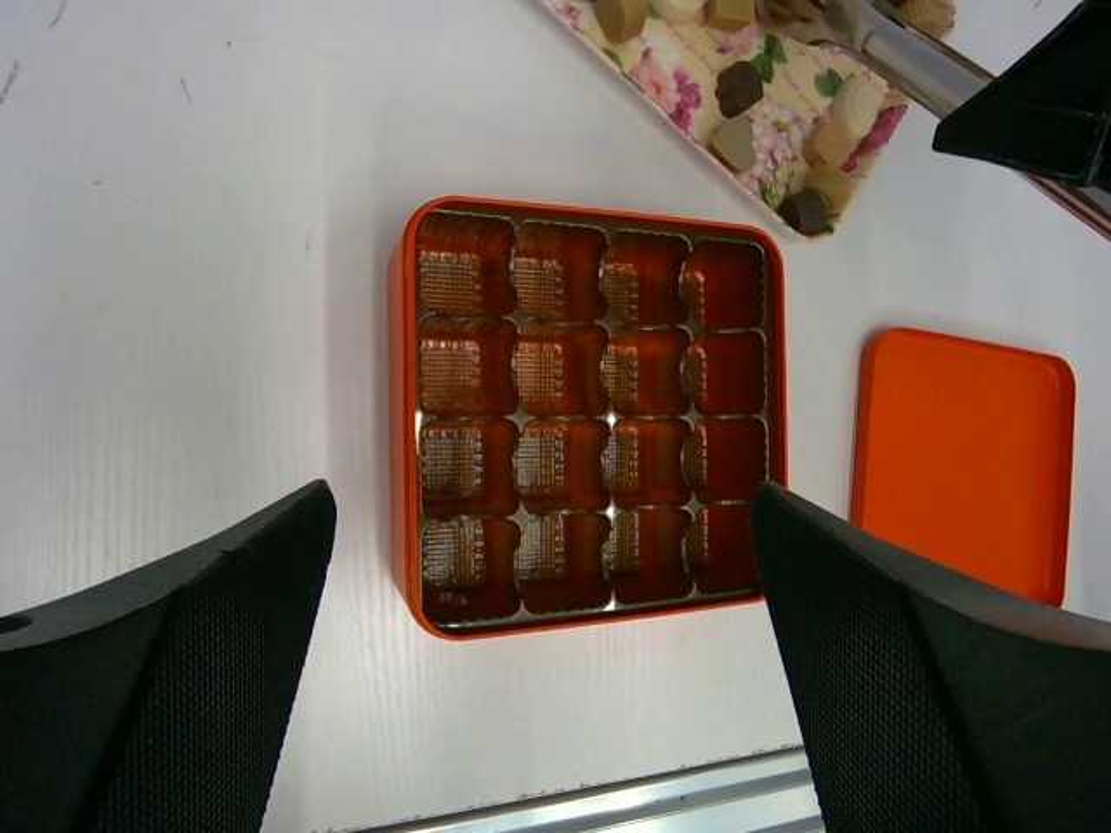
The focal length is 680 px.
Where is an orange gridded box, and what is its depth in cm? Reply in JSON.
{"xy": [587, 365], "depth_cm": 33.1}
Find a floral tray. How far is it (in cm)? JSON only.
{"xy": [672, 65], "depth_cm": 36.9}
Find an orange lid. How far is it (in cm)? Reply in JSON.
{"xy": [962, 478], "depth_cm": 44.1}
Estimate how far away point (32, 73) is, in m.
0.269
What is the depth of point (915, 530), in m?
0.426
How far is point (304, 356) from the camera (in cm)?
30.4
